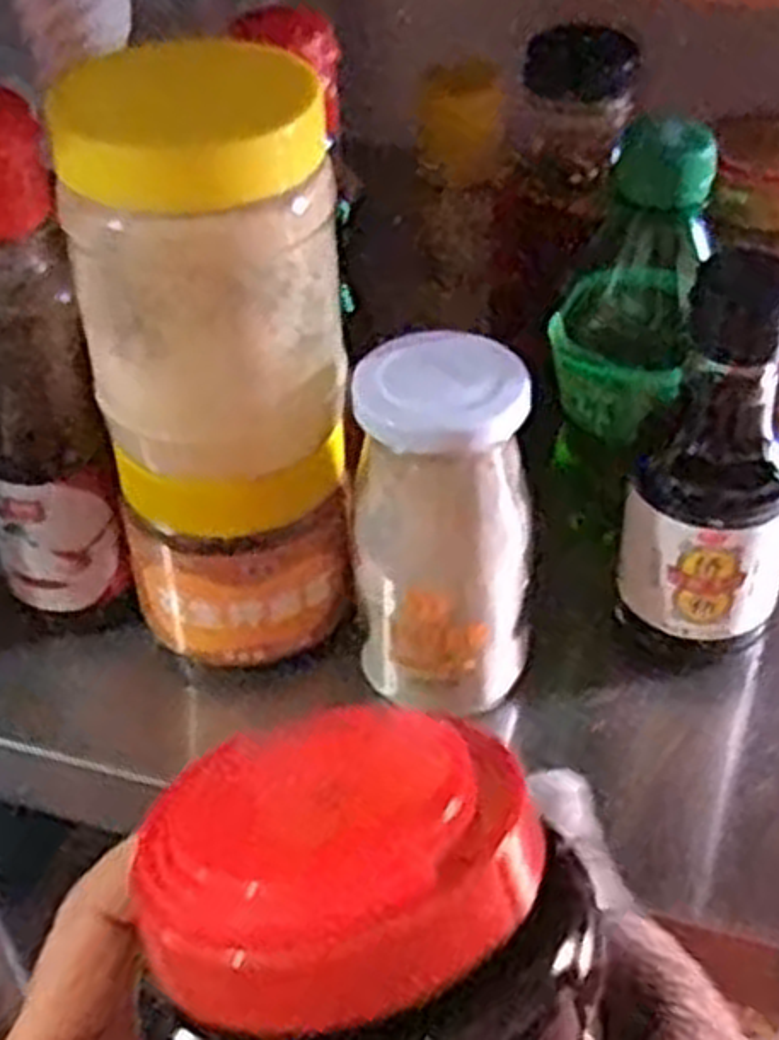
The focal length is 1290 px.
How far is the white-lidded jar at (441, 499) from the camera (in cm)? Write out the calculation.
Opposite edges: (441, 330), (441, 711)
Physical size: about 11.4 cm
Size in pixels = 711 - 330 = 381 px
Distance from the camera = focal length * physical size / size in pixels = 1290 * 11.4 / 381 = 38.6 cm
